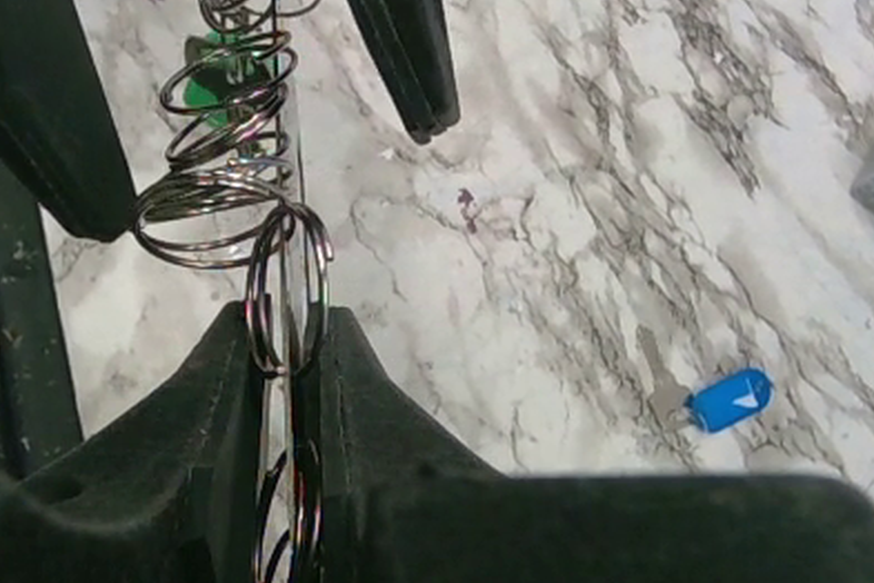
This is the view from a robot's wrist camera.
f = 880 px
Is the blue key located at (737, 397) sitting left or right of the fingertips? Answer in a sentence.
Measured against the claw, the blue key located at (737, 397) lies right.

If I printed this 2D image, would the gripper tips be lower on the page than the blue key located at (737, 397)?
No.

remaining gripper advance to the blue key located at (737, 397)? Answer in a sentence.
Projected onto the approach axis, the distance from the fingertips to the blue key located at (737, 397) comes to 12.6 cm.

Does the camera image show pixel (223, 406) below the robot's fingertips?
Yes.

